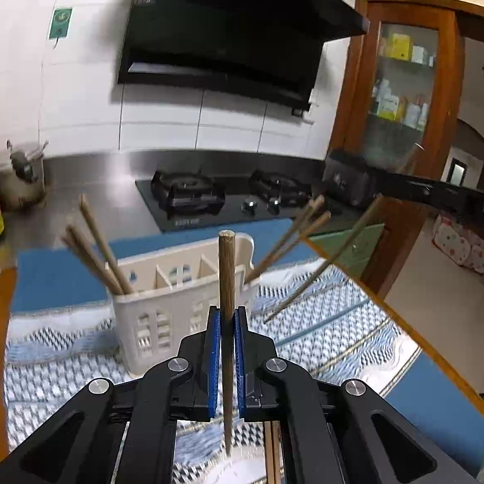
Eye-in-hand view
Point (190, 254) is 128 millimetres above the tabletop.
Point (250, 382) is 239 millimetres above the tabletop.
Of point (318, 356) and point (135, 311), point (318, 356) is lower.
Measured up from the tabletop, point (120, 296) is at 146 millimetres.
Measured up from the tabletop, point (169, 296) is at 137 millimetres.
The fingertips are 214 millimetres off the tabletop.
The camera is 314 millimetres above the tabletop.
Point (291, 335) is 0 millimetres above the tabletop.
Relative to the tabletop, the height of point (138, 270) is 126 millimetres.
